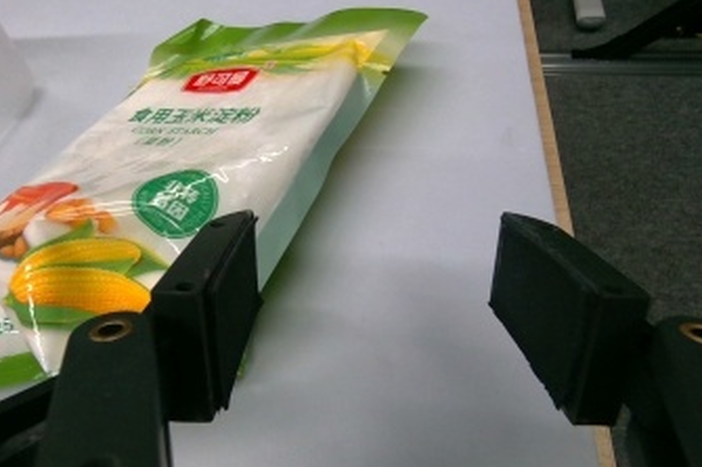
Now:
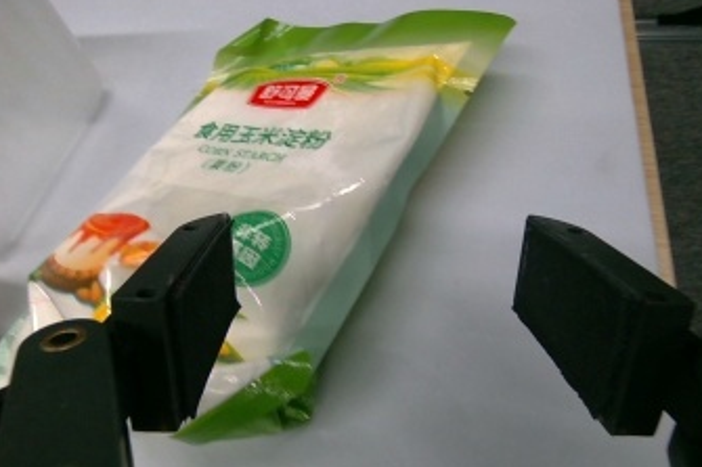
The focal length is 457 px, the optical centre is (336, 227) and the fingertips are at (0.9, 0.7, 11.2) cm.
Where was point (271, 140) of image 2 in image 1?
[204, 118]
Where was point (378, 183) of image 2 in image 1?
[303, 146]
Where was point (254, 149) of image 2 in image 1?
[187, 127]
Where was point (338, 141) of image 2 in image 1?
[266, 114]
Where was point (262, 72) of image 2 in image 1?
[197, 64]
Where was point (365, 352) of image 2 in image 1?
[296, 308]
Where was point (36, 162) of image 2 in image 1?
out of view
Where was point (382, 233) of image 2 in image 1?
[307, 193]
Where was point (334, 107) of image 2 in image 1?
[263, 88]
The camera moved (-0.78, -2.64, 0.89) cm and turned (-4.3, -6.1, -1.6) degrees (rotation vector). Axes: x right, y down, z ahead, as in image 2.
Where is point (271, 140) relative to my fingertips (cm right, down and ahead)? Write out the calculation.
In image 1: (204, 118)
Lens distortion: small
With the camera's turn undone = (204, 118) rotated by (4.3, 6.1, 1.6) degrees = (257, 81)
Shift in y = 81 - 140 = -59 px
Pixels from centre = 81 - 227 = -146 px
Depth = (focal length * move down - pixels from centre * move ahead) / shift = (457 * (-2.64) - (-146) * 0.89) / (-59) = (-1206.48 - (-129.94)) / (-59) = -1076.54 / (-59) = 18.2 cm
Right of the camera = (x - centre x) * depth / focal length = (271 - 336) * 18.2 / 457 = -2.6 cm
Down from the camera = (y - centre y) * depth / focal length = (140 - 227) * 18.2 / 457 = -3.5 cm
Offset = (right, down, depth) - fingertips = (-2.6, -3.5, 18.2) - (0.9, 0.7, 11.2) = (-3.5, -4.2, 7.0) cm
Between the fingers? no
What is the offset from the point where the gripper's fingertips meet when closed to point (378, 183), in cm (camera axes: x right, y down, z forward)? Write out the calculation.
In image 1: (303, 146)
Lens distortion: small
With the camera's turn undone = (303, 146) rotated by (4.3, 6.1, 1.6) degrees = (354, 110)
Shift in y = 110 - 183 = -73 px
Pixels from centre = 110 - 227 = -117 px
Depth = (focal length * move down - pixels from centre * move ahead) / shift = (457 * (-2.64) - (-117) * 0.89) / (-73) = (-1206.48 - (-104.13)) / (-73) = -1102.35 / (-73) = 15.1 cm
Right of the camera = (x - centre x) * depth / focal length = (378 - 336) * 15.1 / 457 = 1.4 cm
Down from the camera = (y - centre y) * depth / focal length = (183 - 227) * 15.1 / 457 = -1.5 cm
Offset = (right, down, depth) - fingertips = (1.4, -1.5, 15.1) - (0.9, 0.7, 11.2) = (0.5, -2.2, 3.9) cm
Between the fingers? no
